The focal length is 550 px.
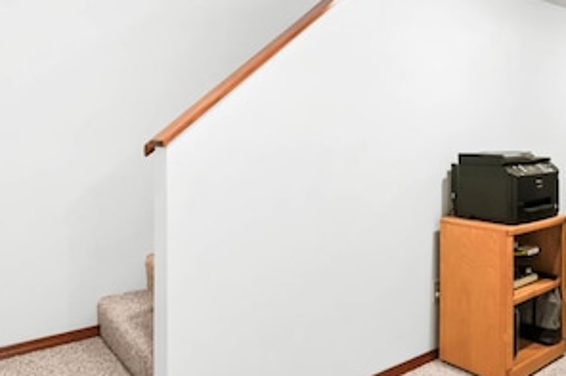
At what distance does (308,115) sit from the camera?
2.48 meters

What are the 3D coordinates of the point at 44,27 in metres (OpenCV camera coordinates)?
(-1.09, -0.77, 2.86)

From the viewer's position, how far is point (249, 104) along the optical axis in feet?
7.54

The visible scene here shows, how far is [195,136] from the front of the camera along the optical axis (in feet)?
7.08

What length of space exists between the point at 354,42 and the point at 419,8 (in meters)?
0.54

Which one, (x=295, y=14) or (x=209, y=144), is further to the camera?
(x=295, y=14)

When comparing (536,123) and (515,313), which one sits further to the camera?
(536,123)

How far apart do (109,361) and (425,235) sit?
1664 millimetres

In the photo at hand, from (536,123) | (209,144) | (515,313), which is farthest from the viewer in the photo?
(536,123)

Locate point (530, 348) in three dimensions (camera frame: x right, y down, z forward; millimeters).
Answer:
(1372, 891, 2866)

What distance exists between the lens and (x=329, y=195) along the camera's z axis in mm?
2583

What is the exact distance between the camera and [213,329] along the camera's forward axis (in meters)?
2.25

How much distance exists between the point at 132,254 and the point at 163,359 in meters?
1.12

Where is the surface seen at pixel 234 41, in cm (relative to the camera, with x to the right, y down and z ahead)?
(-26, -87, 334)

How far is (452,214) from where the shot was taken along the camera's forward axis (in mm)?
3013

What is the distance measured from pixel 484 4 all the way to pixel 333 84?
132cm

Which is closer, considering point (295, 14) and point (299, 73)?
point (299, 73)

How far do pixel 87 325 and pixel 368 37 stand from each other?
205 cm

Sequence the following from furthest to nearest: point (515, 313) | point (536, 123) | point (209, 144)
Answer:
point (536, 123)
point (515, 313)
point (209, 144)

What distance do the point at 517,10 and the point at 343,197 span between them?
187 cm

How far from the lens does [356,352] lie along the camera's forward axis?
2.70 metres

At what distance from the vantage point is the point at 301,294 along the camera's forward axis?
250 cm

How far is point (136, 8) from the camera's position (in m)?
3.06
